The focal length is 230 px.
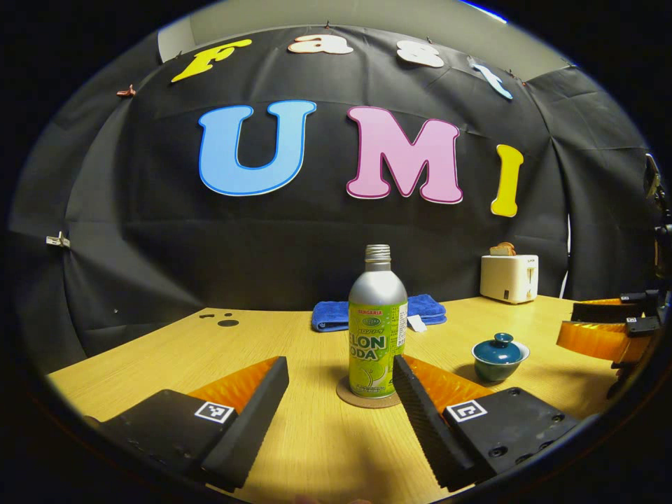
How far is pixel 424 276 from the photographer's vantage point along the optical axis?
0.631 m

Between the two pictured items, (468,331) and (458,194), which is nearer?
(468,331)

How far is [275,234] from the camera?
54.8cm

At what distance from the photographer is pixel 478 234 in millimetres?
637

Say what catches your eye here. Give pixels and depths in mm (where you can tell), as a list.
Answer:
- water bottle (377, 324)
- desk (186, 350): 305 mm
- teacup (500, 355): 182 mm
- round coaster (367, 402): 199 mm

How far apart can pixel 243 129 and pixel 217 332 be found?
58.1 centimetres

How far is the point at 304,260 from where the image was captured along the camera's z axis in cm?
57.1

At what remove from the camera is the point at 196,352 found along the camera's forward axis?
1.003 ft

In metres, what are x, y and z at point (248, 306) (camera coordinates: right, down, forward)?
(-0.245, 0.174, 0.578)

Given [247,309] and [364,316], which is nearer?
[364,316]

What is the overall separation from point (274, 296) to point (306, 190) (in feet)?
1.074

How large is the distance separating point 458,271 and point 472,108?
703 millimetres

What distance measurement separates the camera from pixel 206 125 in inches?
18.30

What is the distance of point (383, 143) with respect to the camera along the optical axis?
53.7 centimetres

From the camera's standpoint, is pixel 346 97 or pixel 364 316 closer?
pixel 364 316

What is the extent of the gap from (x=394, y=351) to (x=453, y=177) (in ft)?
1.996

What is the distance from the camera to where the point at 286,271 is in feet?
1.875

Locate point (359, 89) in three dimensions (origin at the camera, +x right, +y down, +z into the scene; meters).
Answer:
(0.068, -0.563, 0.506)
